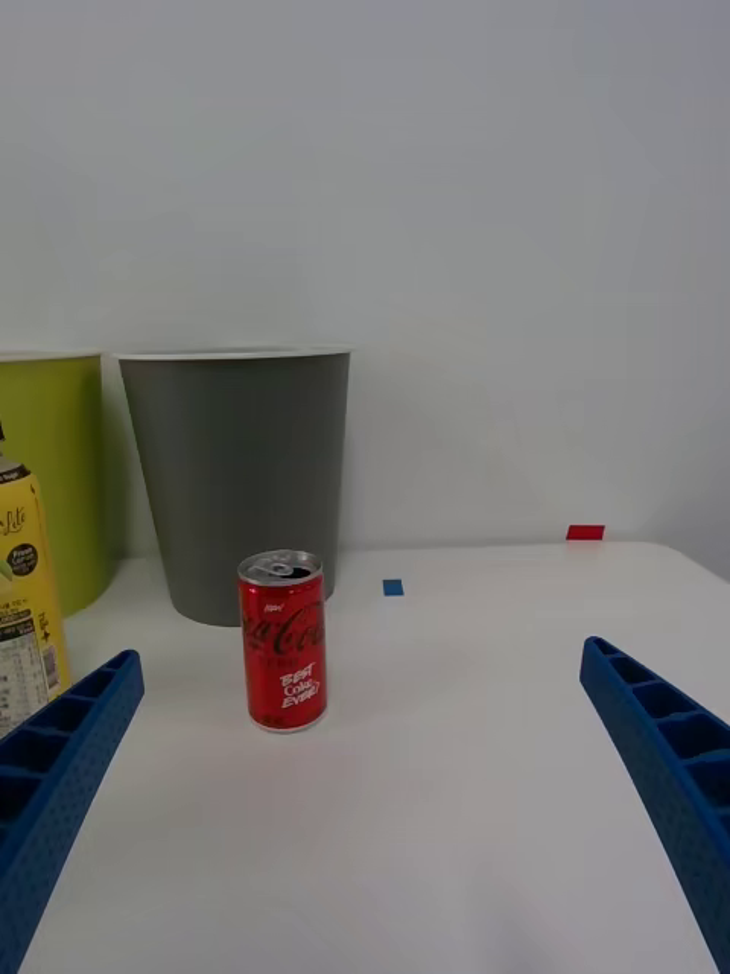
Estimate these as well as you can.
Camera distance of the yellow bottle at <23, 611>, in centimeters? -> It's roughly 36cm from the lens.
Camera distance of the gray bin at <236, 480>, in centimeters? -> It's roughly 47cm from the lens.
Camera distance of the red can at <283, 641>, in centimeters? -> It's roughly 36cm from the lens.
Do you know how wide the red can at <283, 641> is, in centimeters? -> Roughly 5cm.
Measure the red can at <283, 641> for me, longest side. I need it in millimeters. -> I'd guess 114mm.
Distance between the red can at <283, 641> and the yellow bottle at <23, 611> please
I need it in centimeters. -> Straight line: 16cm.
